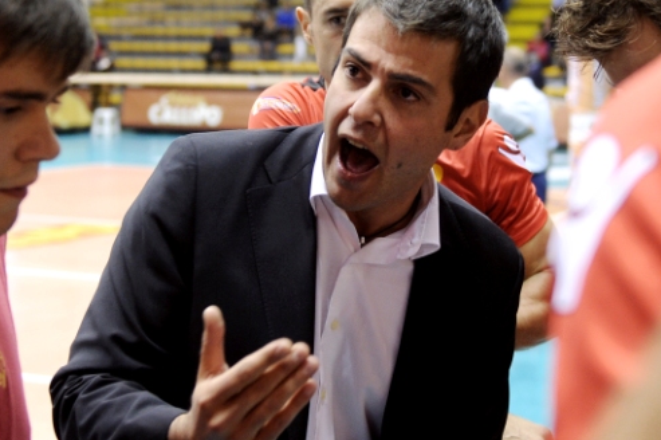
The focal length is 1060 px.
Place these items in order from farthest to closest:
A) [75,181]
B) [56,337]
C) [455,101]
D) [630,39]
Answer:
[75,181] → [56,337] → [455,101] → [630,39]

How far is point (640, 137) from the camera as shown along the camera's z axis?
76 centimetres

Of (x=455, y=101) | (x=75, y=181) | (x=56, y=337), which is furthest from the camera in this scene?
(x=75, y=181)

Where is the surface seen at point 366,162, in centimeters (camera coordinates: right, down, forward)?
(9, -13, 247)

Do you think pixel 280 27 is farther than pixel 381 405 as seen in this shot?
Yes

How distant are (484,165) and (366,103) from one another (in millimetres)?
1160

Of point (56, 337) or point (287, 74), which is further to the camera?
point (287, 74)

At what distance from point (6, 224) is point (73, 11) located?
39cm

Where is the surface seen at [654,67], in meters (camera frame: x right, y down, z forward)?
(0.25, -0.12, 0.80)

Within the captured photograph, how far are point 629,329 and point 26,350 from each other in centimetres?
657

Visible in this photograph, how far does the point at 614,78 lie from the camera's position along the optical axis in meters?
2.31

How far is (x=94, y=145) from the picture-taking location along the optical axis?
19.7 m

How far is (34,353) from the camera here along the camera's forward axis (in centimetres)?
683

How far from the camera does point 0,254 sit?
2348mm

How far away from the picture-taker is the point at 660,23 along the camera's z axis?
2.19 metres

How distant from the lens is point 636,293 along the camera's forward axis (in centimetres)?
72

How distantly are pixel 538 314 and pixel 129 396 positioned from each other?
1.72 meters

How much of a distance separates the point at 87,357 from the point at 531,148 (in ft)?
20.8

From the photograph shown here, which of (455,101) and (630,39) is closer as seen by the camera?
(630,39)

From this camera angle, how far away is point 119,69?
1012 inches

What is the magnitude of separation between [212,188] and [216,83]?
1882 cm

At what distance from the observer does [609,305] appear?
740 mm

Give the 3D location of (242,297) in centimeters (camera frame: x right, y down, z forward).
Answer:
(-19, 16, 226)
